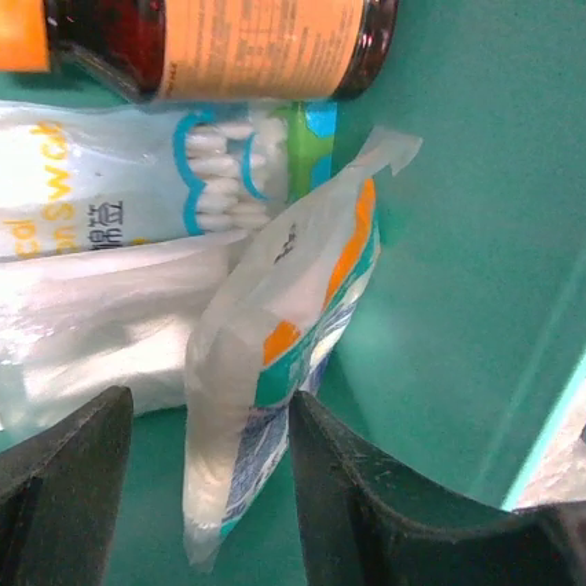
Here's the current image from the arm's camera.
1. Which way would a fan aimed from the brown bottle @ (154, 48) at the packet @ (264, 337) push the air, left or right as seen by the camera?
Right.
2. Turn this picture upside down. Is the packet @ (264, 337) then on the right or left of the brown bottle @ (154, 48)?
Left.
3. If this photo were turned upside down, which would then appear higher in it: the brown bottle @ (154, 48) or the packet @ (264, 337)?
The packet.
